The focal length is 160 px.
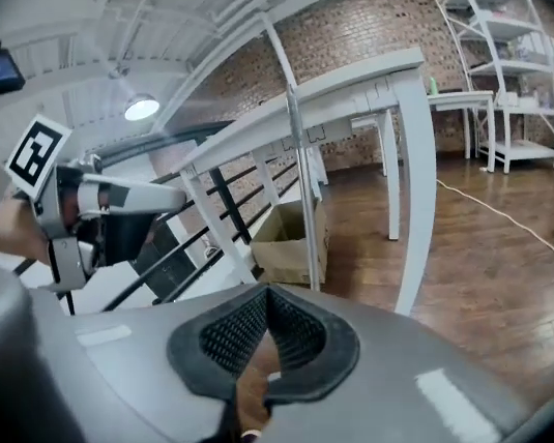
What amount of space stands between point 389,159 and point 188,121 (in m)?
3.54

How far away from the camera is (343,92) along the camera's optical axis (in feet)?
0.66

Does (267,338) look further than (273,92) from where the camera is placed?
No

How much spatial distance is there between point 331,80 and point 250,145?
0.756 feet

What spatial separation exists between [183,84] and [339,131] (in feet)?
10.38

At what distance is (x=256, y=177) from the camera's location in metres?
2.63

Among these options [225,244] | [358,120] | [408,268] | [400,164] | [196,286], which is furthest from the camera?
[400,164]

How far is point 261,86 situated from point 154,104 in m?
1.47

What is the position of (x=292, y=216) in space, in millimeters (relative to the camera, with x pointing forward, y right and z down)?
(1048, 105, -31)

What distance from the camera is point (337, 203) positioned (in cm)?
138.7

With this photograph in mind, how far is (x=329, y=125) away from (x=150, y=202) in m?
0.62

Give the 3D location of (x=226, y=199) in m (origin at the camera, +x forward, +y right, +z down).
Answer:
(0.965, -0.326, -0.142)

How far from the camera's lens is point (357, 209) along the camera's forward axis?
3.857ft

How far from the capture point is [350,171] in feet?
6.18

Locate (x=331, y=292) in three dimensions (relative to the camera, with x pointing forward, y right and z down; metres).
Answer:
(0.678, 0.254, 0.329)

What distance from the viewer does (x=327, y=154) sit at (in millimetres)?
1919

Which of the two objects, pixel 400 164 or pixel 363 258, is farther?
pixel 400 164

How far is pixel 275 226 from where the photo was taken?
1006 millimetres

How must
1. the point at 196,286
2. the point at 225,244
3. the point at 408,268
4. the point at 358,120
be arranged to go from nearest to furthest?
the point at 408,268 → the point at 225,244 → the point at 196,286 → the point at 358,120

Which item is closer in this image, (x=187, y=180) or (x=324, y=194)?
(x=187, y=180)

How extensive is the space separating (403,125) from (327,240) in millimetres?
791

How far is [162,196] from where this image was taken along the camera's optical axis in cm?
12.7

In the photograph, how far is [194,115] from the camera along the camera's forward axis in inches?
96.47
